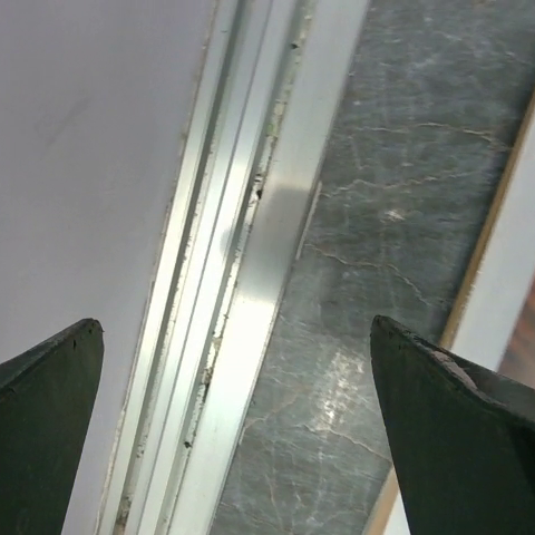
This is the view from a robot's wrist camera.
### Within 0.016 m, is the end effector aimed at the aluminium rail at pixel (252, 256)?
No.

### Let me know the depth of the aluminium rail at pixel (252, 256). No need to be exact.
Roughly 0.21 m.

